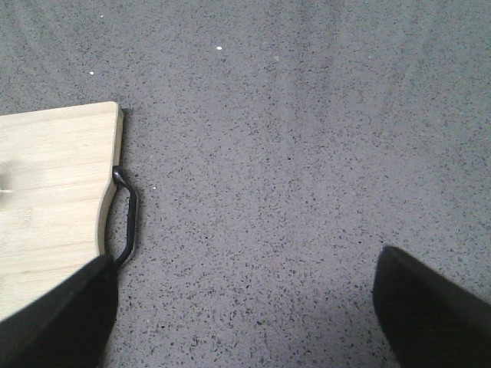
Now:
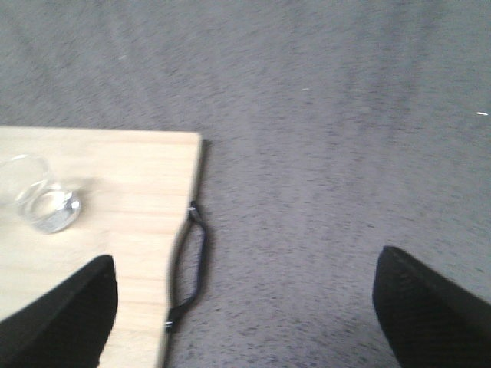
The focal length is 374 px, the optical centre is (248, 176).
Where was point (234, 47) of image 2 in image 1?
[145, 19]
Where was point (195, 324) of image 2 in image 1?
[132, 277]
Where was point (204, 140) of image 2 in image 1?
[123, 109]
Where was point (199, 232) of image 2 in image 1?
[128, 194]
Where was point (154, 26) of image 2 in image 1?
[62, 10]
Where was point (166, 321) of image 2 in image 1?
hidden
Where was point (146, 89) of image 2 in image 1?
[60, 70]
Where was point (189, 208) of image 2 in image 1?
[112, 172]
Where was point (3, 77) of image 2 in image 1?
out of view
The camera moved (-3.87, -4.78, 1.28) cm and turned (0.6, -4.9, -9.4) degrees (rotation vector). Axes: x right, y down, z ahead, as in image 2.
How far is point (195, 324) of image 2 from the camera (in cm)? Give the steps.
Same point in image 1: (132, 277)
Lens distortion: small
With the camera's turn undone = (132, 277) rotated by (-0.6, 4.9, 9.4) degrees = (151, 261)
Disparity in y = 261 − 324 = -63 px
Pixels from centre = 261 − 176 = 85 px
Depth = (focal length × move down − pixels from centre × move ahead) / disparity = (374 × (-4.78) − 85 × 1.28) / (-63) = (-1787.72 − 108.8) / (-63) = -1896.52 / (-63) = 30.1 cm
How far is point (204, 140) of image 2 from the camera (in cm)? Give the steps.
Same point in image 1: (123, 109)
Lens distortion: small
With the camera's turn undone = (123, 109) rotated by (-0.6, 4.9, 9.4) degrees = (170, 98)
Disparity in y = 98 − 140 = -42 px
Pixels from centre = 98 − 176 = -78 px
Depth = (focal length × move down − pixels from centre × move ahead) / disparity = (374 × (-4.78) − (-78) × 1.28) / (-42) = (-1787.72 − (-99.84)) / (-42) = -1687.88 / (-42) = 40.2 cm
